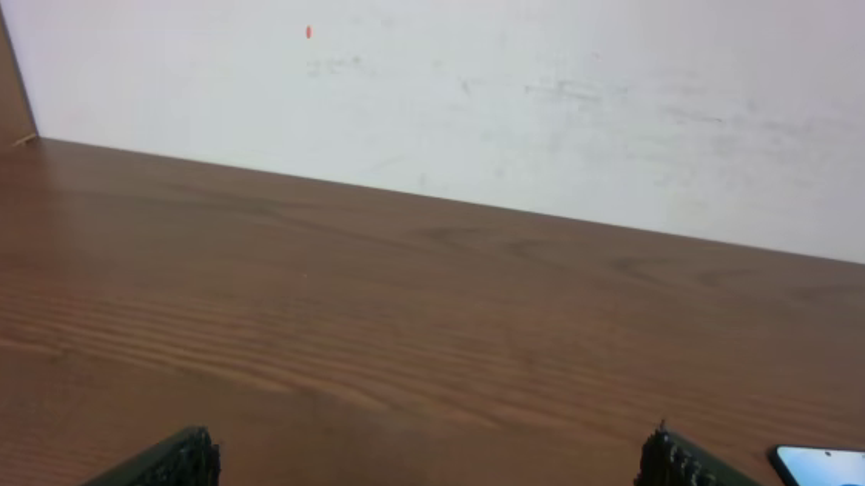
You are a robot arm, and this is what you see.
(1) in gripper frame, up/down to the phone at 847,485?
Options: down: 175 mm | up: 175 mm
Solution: down: 175 mm
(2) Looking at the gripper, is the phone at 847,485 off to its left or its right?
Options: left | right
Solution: right
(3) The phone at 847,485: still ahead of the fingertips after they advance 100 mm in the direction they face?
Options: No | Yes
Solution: Yes
